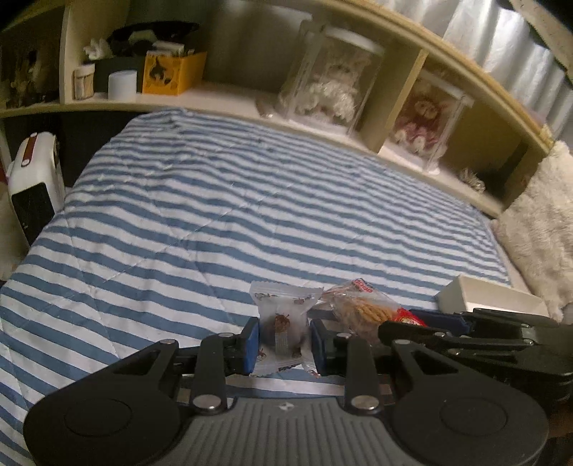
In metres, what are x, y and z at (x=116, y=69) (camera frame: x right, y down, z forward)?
(-0.363, -0.415, 0.375)

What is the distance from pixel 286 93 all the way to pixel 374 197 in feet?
0.911

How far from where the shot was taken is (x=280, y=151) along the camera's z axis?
1.295 feet

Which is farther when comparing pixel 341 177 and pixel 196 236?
pixel 341 177

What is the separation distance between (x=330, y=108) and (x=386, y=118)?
0.374 feet

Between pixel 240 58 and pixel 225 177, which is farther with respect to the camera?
pixel 240 58

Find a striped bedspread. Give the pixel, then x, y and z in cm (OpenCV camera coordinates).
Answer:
(250, 201), at (-4.1, -7.1, 30.6)

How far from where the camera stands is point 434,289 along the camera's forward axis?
0.335 m

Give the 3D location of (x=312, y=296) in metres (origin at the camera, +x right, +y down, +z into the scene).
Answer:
(0.014, 0.019, 0.141)

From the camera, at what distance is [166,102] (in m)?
0.425

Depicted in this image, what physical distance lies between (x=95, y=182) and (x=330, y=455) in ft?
1.123

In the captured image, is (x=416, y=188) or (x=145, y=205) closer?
(x=145, y=205)

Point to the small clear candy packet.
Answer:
(281, 319)

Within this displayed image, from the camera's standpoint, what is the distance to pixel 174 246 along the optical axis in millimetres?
239

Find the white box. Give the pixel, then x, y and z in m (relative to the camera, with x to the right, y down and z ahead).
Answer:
(491, 297), at (0.336, 0.059, 0.340)

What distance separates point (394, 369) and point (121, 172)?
0.338 meters

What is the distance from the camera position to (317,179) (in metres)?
0.377

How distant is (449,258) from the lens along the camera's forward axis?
382 millimetres

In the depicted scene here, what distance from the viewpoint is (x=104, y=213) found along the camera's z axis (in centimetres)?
22.2

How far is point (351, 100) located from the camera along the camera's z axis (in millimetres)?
454
